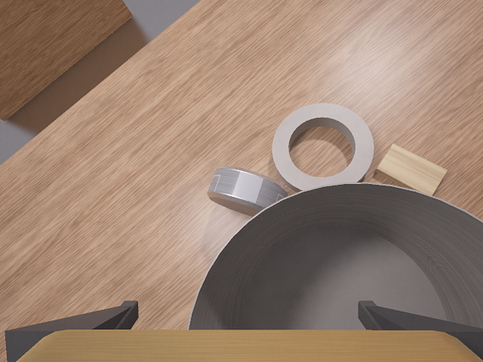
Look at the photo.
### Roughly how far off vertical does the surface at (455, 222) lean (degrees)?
1

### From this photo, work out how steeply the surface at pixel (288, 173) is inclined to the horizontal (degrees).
0

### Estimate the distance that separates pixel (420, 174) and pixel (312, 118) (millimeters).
135

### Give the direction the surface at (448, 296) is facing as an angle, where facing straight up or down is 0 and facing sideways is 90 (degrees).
86

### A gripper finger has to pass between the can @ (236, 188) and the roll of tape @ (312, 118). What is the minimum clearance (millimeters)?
13

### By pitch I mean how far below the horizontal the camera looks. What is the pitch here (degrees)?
69

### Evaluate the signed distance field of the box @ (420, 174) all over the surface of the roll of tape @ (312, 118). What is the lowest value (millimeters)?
8

